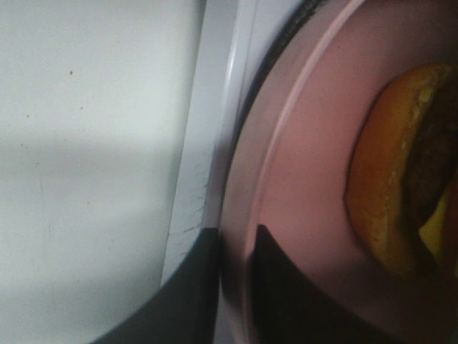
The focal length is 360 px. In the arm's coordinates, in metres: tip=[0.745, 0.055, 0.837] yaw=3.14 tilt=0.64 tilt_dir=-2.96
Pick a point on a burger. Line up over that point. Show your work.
Burger: pixel (391, 172)
Going straight down, the gripper lands at: (146, 196)
Error right in the image ≈ 0.087 m
Error up in the image ≈ 0.014 m
Image right, in the arm's axes = (cos(yaw), sin(yaw)) = (cos(3.14), sin(3.14)) = (-1.000, 0.002)
Image up, in the arm's axes = (-sin(yaw), cos(yaw)) = (-0.002, -1.000)
Move = error right * image right + error up * image up = 0.087 * (-1.000, 0.002) + 0.014 * (-0.002, -1.000) = (-0.087, -0.014) m
Goal = tip + move = (0.745, 0.055) + (-0.087, -0.014) = (0.658, 0.041) m
Length of the move = sqrt((-0.087)^2 + (-0.014)^2) = 0.088 m
Lined up already (within 0.02 m)? 0.088 >= 0.02, so no
